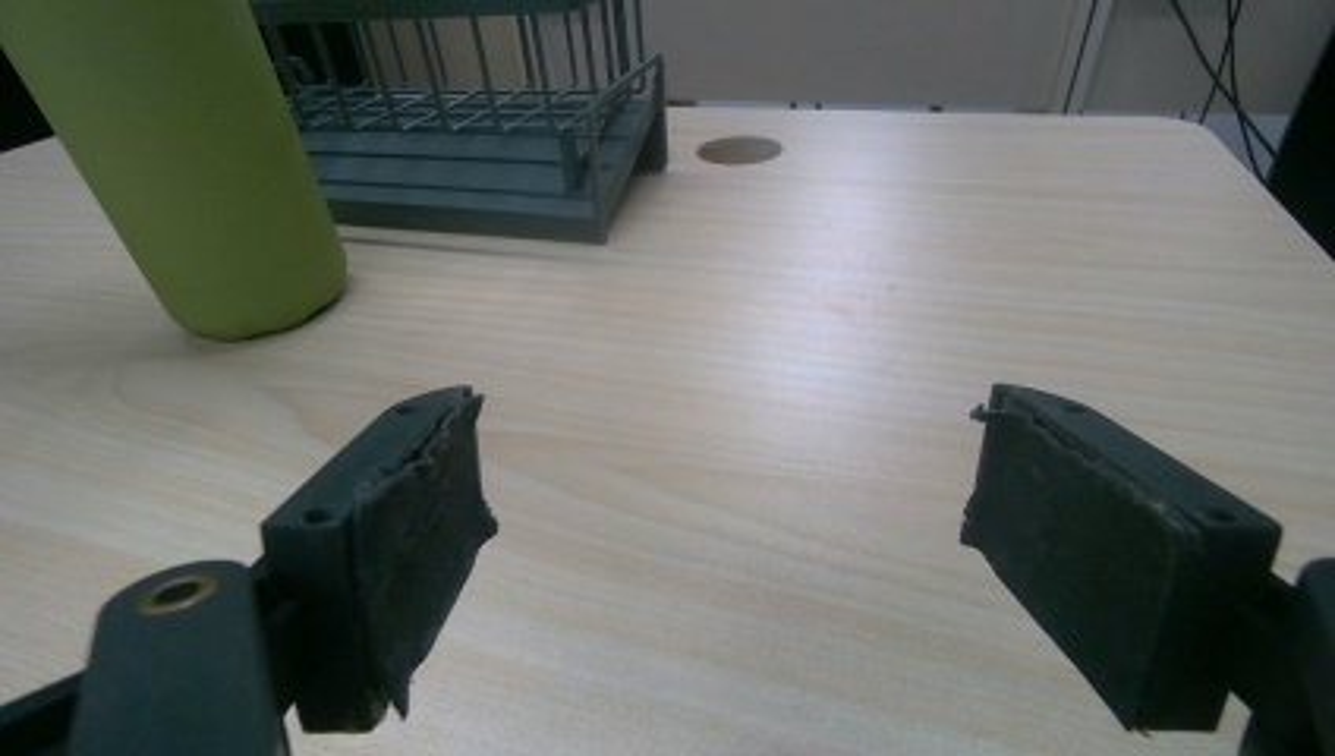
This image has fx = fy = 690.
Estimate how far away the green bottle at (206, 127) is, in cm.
23.1
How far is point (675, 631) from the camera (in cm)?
15.4
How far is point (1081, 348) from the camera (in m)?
0.23
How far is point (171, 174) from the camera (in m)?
0.23
